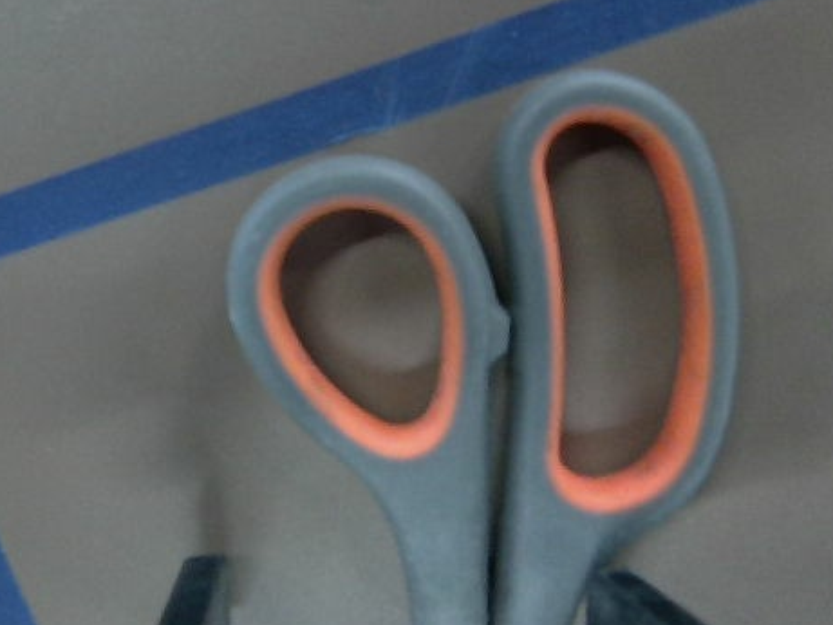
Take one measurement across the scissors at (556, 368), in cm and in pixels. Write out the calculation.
Actual span: about 7.2 cm
Edge pixels: (357, 473), (735, 275)
Span in pixels = sqrt((735 - 357)^2 + (473 - 275)^2) = 427 px
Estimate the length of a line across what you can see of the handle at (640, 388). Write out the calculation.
Actual span: about 3.6 cm
Edge pixels: (515, 387), (730, 389)
Span in pixels = sqrt((730 - 515)^2 + (389 - 387)^2) = 215 px
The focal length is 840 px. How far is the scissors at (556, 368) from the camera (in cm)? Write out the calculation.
Depth = focal length * actual span / span in pixels = 840 * 7.2 / 427 = 14.2 cm
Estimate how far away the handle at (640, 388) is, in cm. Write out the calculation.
Depth = focal length * actual span / span in pixels = 840 * 3.6 / 215 = 14.1 cm
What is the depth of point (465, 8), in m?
0.134
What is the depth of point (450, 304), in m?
0.139
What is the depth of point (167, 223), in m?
0.143
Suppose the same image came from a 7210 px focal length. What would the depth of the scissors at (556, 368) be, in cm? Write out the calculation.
Depth = focal length * actual span / span in pixels = 7210 * 7.2 / 427 = 121.6 cm
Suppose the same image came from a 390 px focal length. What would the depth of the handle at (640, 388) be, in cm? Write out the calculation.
Depth = focal length * actual span / span in pixels = 390 * 3.6 / 215 = 6.5 cm
